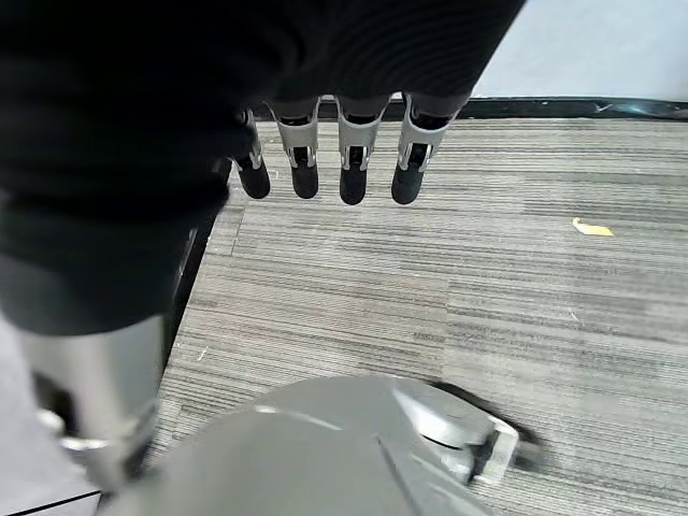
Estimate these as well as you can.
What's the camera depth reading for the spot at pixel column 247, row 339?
71.7 cm

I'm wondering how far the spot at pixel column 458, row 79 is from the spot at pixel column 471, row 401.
60.9 cm

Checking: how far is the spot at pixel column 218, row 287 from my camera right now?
77.7 cm

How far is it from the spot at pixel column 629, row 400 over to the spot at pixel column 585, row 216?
32.7 cm

